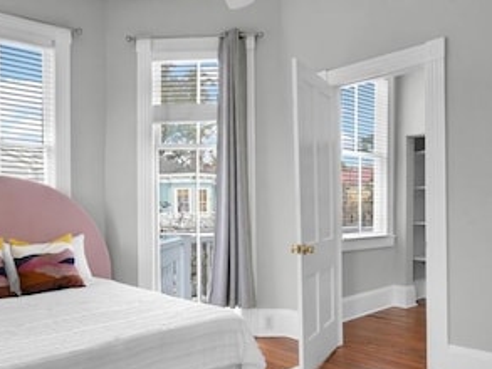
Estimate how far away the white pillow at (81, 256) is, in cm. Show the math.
Edges: (76, 234), (87, 285)
True span ≈ 38.9 cm
Apparent span = √((87 - 76)² + (285 - 234)²) = 52 px
Focal length ≈ 500 px
Depth = focal length · true span / apparent span = 500 · 38.9 / 52 = 374.0 cm
